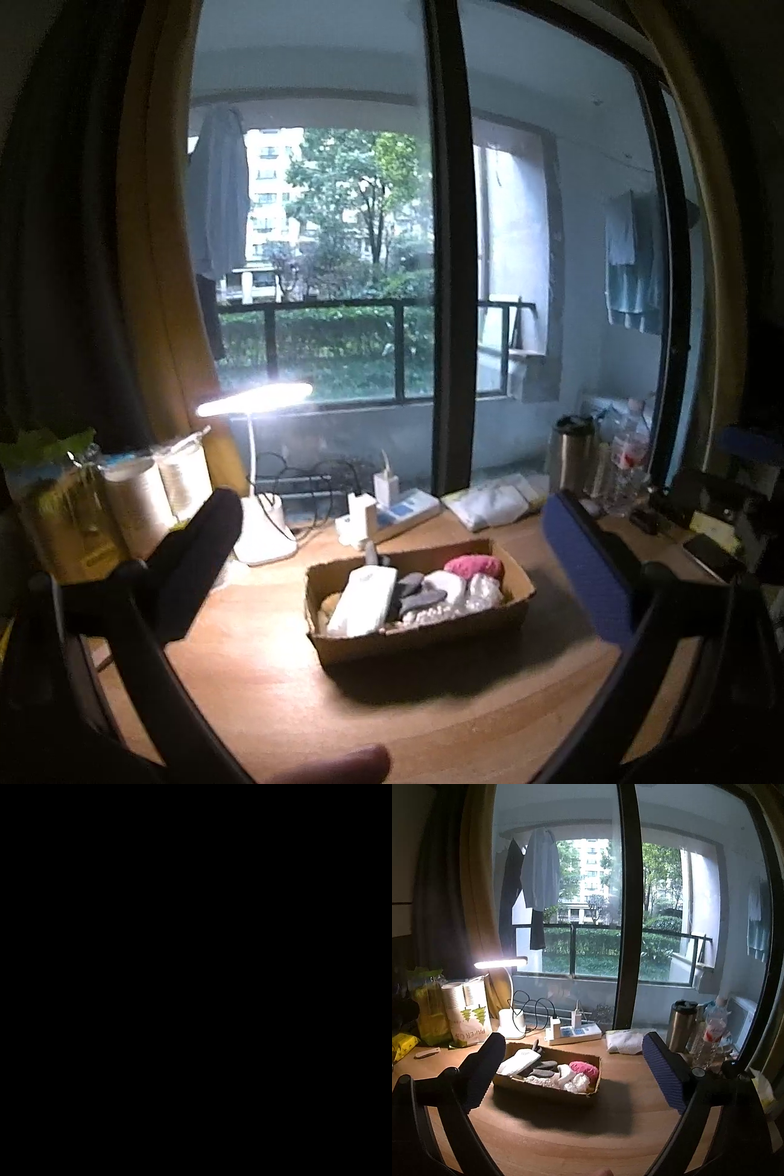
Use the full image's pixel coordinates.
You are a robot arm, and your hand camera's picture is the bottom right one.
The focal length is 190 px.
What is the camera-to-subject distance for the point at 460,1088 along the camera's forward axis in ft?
0.190

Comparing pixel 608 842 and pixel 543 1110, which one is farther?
pixel 608 842

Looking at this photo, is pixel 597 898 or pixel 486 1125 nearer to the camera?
pixel 486 1125

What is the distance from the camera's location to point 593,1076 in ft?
1.302

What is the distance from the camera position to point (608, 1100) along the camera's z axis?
37.0 cm

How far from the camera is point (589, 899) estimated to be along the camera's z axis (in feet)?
2.209

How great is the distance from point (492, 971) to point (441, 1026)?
275mm

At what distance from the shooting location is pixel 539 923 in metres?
0.705

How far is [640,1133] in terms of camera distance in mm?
273

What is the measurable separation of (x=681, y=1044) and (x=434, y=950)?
3.075 feet

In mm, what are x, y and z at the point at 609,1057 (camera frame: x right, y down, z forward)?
(70, 236, 535)

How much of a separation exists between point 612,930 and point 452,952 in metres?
0.616

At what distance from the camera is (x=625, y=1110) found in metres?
0.337

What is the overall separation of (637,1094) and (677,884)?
0.882 metres

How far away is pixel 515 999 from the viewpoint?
0.648 metres

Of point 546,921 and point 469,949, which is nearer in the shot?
point 469,949

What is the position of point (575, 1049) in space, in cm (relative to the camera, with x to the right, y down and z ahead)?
(-3.8, 22.1, 56.8)
